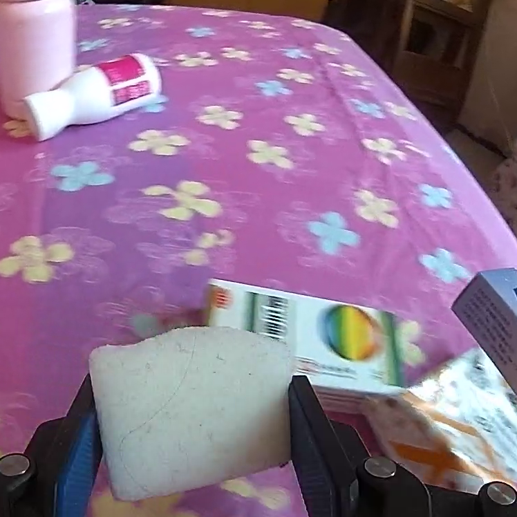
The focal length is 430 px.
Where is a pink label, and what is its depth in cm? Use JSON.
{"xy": [126, 77], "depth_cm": 31.1}
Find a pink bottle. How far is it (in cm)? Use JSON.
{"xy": [34, 3], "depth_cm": 25.2}
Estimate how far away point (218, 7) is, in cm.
115.2
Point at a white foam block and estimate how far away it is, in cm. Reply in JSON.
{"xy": [192, 405], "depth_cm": 10.0}
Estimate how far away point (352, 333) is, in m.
0.20
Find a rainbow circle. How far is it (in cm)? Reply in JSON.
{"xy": [353, 336], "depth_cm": 20.2}
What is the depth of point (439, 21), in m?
1.09
